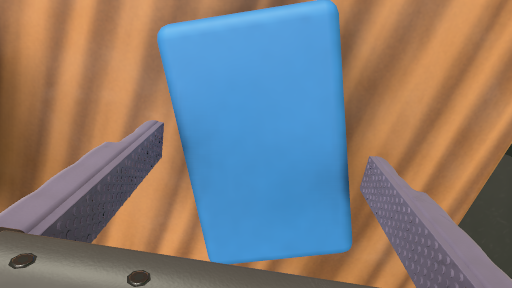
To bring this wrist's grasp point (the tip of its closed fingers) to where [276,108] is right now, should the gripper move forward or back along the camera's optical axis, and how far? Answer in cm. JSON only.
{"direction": "back", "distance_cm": 2.3}

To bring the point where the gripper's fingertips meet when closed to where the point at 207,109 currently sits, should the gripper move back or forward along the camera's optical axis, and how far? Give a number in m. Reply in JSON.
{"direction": "back", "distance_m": 0.022}

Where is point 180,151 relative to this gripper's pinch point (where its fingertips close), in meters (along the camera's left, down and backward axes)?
(0.070, -0.001, -0.074)

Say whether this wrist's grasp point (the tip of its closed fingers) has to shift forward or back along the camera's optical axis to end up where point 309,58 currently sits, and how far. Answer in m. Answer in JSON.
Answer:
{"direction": "back", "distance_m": 0.033}

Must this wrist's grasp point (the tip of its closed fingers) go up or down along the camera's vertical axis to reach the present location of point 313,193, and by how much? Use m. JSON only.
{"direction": "down", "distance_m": 0.023}

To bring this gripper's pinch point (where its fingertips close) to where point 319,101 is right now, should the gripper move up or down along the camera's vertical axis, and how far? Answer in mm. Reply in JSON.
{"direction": "up", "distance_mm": 32}

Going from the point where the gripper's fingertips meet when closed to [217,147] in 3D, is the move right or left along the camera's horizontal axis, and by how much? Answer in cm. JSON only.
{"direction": "left", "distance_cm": 2.8}

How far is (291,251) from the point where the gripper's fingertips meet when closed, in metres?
0.067

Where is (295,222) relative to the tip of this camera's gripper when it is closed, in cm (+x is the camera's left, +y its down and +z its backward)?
(-2.0, 4.2, -0.1)

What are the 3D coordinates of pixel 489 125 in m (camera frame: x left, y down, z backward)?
(-0.190, -0.015, -0.266)

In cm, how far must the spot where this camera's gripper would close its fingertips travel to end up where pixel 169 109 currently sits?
10.4

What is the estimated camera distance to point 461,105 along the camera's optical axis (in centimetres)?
26.1

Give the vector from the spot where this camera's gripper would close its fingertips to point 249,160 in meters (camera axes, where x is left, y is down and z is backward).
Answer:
(0.009, 0.002, 0.012)

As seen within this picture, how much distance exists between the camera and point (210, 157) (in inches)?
7.72

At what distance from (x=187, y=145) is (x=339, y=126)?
0.090 m

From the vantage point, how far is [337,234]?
0.694 feet

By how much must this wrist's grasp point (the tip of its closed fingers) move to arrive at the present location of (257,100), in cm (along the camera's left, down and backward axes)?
(0.4, -3.2, 2.4)

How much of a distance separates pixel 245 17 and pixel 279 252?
0.147m

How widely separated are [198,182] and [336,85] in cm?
10.0

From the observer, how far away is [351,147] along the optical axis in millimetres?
276
